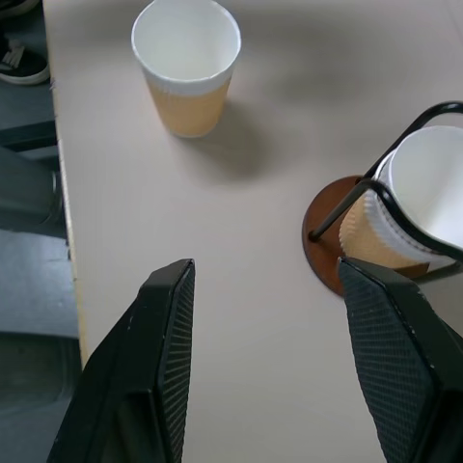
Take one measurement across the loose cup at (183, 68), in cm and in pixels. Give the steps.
Real size ≈ 6.0 cm
Endpoints: (142, 68), (233, 68)
Apparent size = 233 − 142 = 91 px
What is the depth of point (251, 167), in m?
0.331
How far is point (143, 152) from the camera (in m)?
0.325
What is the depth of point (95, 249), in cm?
30.1
